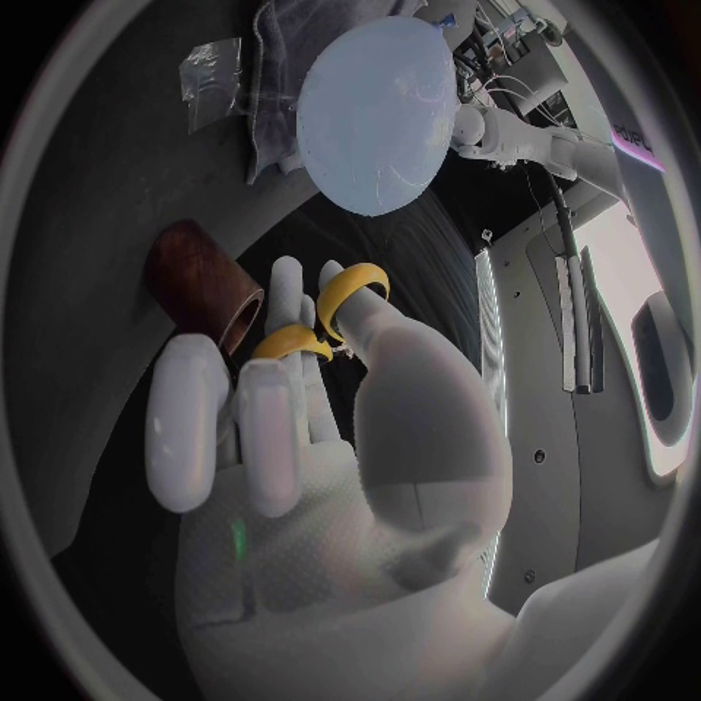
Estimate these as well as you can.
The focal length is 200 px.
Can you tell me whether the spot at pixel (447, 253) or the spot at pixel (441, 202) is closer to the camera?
spot at pixel (447, 253)

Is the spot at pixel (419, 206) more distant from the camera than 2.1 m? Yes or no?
no

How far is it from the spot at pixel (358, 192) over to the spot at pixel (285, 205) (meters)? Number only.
0.24

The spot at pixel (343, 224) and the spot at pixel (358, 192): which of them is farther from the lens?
spot at pixel (343, 224)

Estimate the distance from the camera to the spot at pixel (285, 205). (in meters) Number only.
0.35

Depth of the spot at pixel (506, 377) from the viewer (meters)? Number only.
1.28

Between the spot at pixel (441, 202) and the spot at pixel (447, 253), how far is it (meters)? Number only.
0.95

